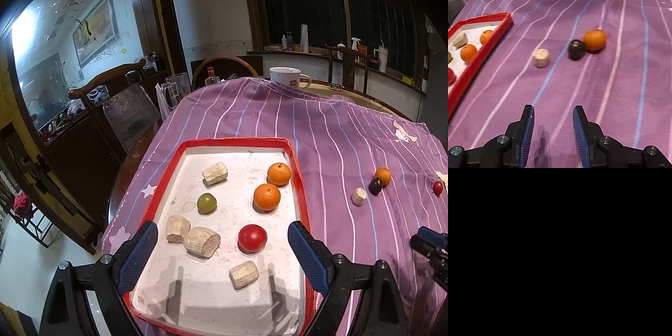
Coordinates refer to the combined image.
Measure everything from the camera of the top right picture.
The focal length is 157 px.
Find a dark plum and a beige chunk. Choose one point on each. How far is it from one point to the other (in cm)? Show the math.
Dark plum: pixel (576, 49), depth ~ 21.3 cm
Beige chunk: pixel (541, 57), depth ~ 21.7 cm
Gap across the image ~ 5.0 cm
Depth gap = 21.7 - 21.3 = 0.4 cm
Straight-line distance = sqrt(gap across the image**2 + depth gap**2) = sqrt(5.0**2 + 0.4**2) = 5.0 cm
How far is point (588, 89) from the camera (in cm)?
18.1
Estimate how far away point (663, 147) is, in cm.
11.3
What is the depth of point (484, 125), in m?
0.177
